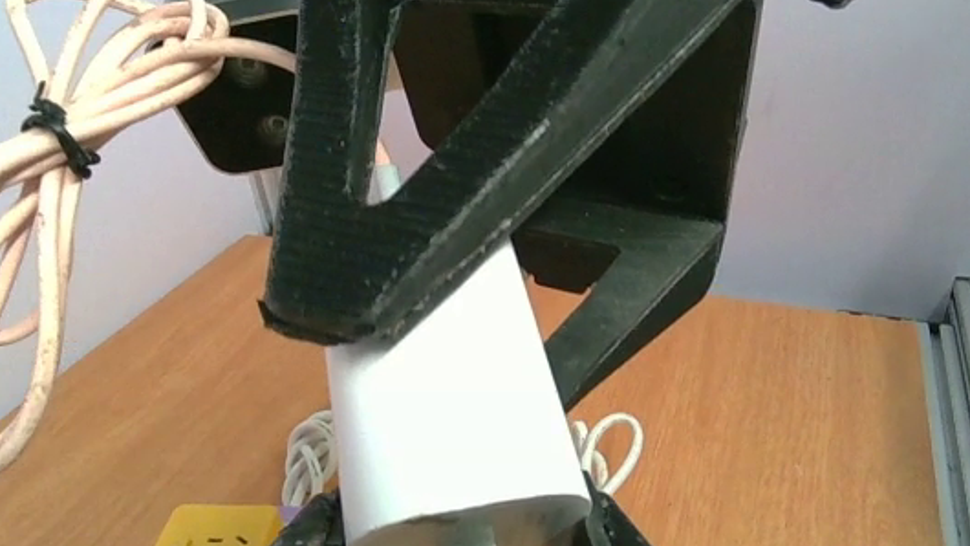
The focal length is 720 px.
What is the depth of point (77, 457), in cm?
55.9
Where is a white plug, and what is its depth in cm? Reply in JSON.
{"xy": [452, 429], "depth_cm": 7.7}
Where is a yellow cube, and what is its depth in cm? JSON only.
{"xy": [209, 543], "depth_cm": 35.6}
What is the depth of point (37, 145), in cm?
11.0
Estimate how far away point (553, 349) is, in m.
0.125
